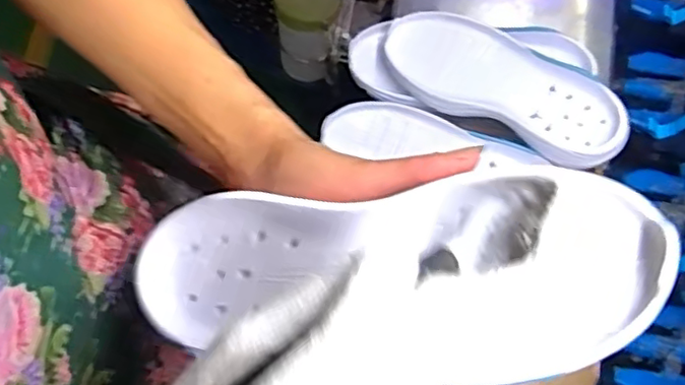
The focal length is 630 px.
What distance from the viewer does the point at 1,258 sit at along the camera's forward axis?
23.5cm

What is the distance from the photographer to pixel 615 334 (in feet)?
0.79

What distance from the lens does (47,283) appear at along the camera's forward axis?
265 mm

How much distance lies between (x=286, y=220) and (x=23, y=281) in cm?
11.0

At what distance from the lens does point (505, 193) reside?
0.26 meters

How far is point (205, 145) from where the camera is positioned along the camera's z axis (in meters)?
0.35

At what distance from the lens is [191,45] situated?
1.110 ft

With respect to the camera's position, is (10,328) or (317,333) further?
(10,328)

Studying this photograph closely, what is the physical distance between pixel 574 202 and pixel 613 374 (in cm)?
42.9

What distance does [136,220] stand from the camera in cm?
37.8

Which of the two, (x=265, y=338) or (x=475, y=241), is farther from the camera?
(x=475, y=241)

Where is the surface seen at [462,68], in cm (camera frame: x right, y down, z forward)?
(12.1, -12.2, 62.5)

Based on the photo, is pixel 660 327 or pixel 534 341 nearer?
pixel 534 341

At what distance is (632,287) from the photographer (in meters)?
0.24

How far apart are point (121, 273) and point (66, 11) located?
0.14 m

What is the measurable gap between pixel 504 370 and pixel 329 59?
551mm

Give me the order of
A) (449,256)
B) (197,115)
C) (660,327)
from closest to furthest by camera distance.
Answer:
(449,256)
(197,115)
(660,327)

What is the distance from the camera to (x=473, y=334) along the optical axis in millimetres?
266

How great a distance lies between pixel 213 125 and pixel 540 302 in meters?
0.19

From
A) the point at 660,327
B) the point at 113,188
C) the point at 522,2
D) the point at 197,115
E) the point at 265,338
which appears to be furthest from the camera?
the point at 522,2

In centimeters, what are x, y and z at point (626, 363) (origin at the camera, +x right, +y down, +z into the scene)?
(28.7, 17.2, 60.7)

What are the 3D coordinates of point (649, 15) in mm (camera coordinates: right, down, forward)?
(359, -205, 720)

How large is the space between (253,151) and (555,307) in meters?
0.17
